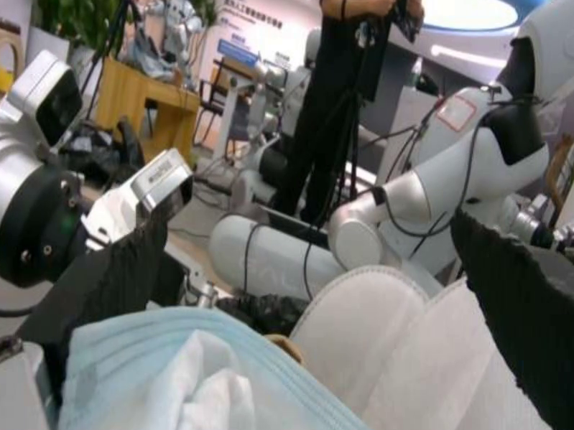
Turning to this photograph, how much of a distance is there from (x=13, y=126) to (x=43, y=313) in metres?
0.217

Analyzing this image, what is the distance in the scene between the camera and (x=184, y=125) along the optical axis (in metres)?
2.472

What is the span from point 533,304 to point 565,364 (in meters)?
0.013

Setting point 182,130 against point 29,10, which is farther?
point 29,10

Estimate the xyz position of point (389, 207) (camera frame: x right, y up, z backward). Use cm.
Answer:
(20.4, 1.1, -70.9)

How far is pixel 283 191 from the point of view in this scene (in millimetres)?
2177

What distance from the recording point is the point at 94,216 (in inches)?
8.96

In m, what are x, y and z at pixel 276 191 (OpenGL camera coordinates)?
(-0.075, 0.114, -2.263)

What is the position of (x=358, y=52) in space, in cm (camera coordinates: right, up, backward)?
(37.6, 65.1, -189.1)

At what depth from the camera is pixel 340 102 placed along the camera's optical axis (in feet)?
6.369

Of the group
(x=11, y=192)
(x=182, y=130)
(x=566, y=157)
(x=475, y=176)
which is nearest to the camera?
(x=11, y=192)

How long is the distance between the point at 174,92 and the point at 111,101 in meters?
0.390

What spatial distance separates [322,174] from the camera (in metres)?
2.077

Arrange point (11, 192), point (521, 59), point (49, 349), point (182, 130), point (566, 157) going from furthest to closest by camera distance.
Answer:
point (182, 130), point (566, 157), point (521, 59), point (11, 192), point (49, 349)

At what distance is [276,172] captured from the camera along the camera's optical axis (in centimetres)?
228.6

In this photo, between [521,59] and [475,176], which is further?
[521,59]

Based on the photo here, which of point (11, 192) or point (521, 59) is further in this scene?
point (521, 59)

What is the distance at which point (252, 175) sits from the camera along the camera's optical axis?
2374 millimetres

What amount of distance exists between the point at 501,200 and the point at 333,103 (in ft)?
4.436

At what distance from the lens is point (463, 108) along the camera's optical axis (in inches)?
31.77

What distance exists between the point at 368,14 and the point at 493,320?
72.15 inches

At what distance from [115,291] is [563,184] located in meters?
2.237

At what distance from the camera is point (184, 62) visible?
2758mm
